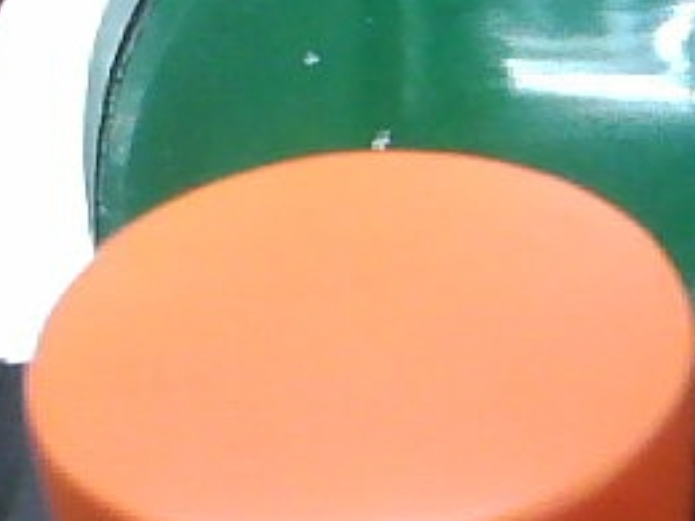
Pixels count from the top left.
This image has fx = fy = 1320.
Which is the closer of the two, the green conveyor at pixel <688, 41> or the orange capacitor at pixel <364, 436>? orange capacitor
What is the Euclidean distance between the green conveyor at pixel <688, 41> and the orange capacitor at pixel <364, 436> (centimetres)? 66
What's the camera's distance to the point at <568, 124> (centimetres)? 65
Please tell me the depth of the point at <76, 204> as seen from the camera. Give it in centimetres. 55
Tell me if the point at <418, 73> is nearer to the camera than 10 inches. No
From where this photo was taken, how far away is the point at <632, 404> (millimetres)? 86
